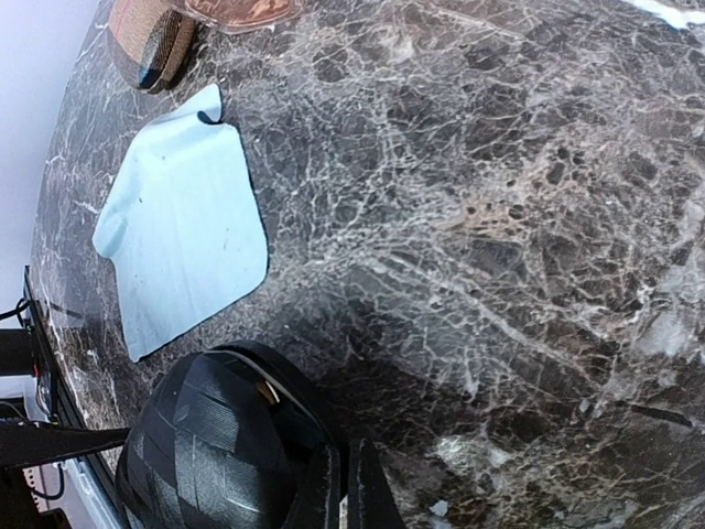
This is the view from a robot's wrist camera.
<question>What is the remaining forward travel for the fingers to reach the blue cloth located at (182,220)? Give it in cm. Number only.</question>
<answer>10.0</answer>
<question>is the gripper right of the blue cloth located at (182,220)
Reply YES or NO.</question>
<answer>YES</answer>
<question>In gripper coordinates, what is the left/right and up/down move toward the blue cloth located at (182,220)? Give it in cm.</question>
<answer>7.7 to the left, 3.3 up</answer>
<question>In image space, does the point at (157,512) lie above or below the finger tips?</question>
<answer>below</answer>
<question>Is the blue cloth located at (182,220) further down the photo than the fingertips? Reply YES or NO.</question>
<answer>NO</answer>
